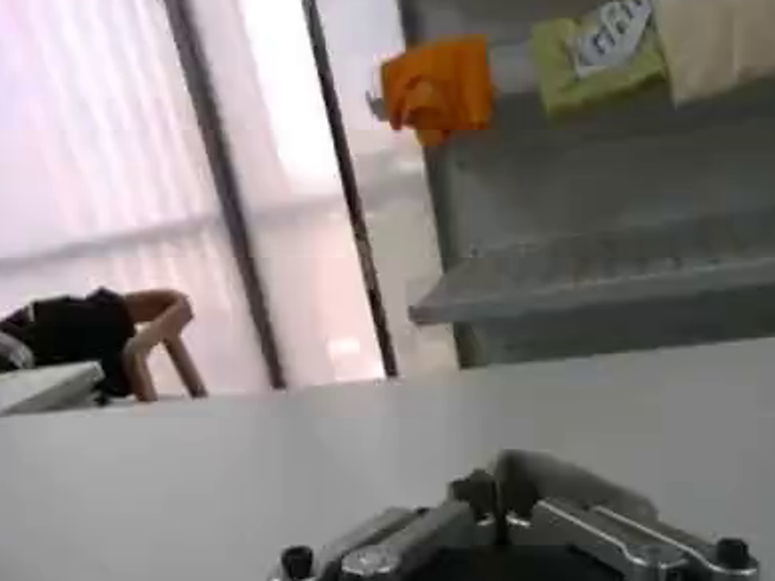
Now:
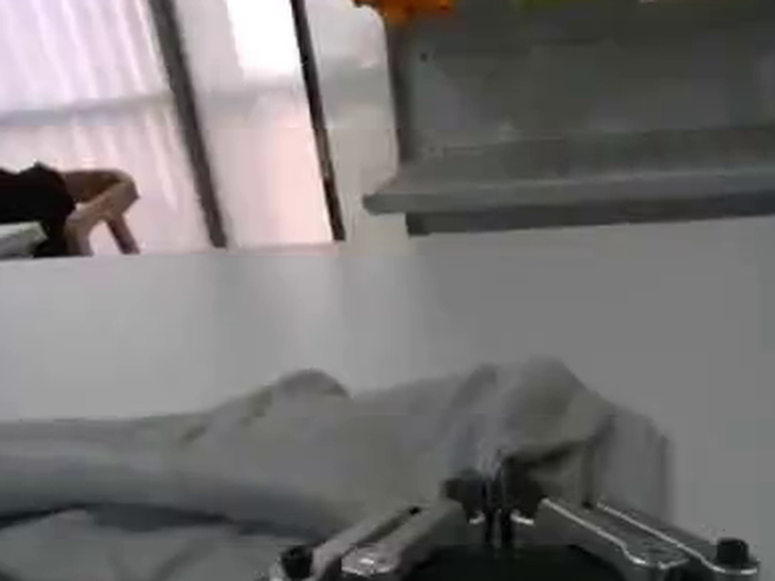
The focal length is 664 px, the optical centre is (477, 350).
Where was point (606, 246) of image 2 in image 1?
[668, 376]
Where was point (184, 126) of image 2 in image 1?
[236, 244]
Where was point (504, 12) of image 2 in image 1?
[538, 122]
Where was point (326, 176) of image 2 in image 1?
[371, 288]
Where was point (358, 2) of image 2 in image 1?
[396, 127]
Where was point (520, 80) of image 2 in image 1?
[557, 180]
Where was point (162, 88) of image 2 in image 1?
[216, 207]
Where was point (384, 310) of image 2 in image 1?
[440, 470]
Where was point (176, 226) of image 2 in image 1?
[230, 338]
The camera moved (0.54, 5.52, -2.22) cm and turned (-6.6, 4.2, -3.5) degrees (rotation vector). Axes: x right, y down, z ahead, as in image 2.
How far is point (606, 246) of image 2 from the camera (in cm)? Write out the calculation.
Same point in image 1: (668, 376)
Lens distortion: small
With the camera's turn undone = (668, 376) rotated by (6.6, -4.2, 3.5) degrees = (617, 310)
Disparity in y = 310 - 246 = 64 px
Pixels from centre = 310 - 350 = -40 px
Depth = (focal length * move down - pixels from centre * move ahead) / disparity = (664 * 5.52 - (-40) * (-2.22)) / 64 = (3665.28 - 88.8) / 64 = 3576.48 / 64 = 55.9 cm
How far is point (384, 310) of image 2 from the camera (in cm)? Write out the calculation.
Same point in image 1: (440, 470)
Lens distortion: small
With the camera's turn undone = (440, 470) rotated by (6.6, -4.2, 3.5) degrees = (387, 389)
Disparity in y = 389 - 310 = 79 px
Pixels from centre = 389 - 350 = 39 px
Depth = (focal length * move down - pixels from centre * move ahead) / disparity = (664 * 5.52 - 39 * (-2.22)) / 79 = (3665.28 - (-86.58)) / 79 = 3751.86 / 79 = 47.5 cm
